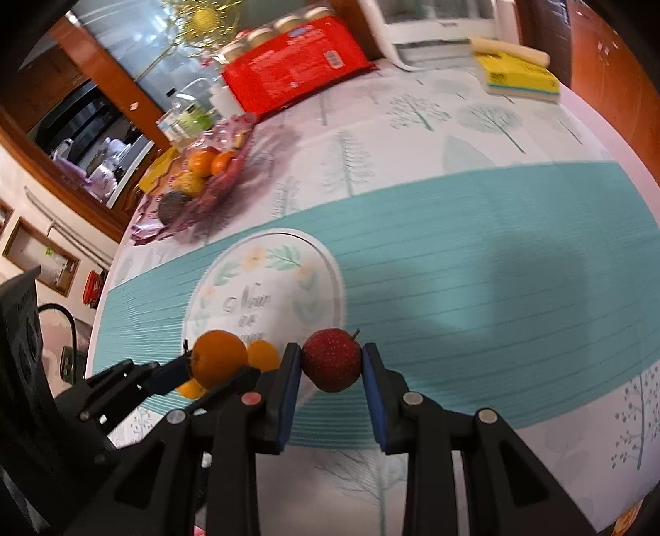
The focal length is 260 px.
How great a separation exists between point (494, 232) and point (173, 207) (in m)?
0.358

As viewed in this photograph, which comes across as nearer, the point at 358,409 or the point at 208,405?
the point at 208,405

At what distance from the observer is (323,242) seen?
0.241m

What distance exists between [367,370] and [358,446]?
0.090 meters

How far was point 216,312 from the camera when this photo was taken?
0.253 metres

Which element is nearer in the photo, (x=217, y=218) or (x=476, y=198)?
(x=476, y=198)

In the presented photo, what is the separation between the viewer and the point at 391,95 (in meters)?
0.343

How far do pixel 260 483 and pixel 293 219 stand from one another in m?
0.264

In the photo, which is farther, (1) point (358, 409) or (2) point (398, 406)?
(1) point (358, 409)

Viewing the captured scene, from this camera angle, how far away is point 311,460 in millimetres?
148

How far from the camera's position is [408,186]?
0.235 meters

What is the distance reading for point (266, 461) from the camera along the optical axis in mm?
158

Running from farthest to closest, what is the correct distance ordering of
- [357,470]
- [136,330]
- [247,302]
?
[136,330] > [247,302] > [357,470]

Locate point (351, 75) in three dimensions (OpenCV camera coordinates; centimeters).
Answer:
(4.7, -42.1, 43.3)

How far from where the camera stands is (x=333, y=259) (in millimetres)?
227

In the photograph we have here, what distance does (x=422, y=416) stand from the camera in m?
0.066

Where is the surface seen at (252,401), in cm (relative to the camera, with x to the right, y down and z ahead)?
(-2.6, 4.4, 7.3)

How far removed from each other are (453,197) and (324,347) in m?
0.183

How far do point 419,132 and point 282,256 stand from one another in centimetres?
22.6

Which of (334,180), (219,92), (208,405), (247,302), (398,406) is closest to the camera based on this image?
(398,406)

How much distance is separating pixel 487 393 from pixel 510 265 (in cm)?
9.9

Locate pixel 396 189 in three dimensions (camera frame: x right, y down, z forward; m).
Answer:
(0.066, -0.079, 0.239)

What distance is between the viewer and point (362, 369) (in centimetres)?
11.2
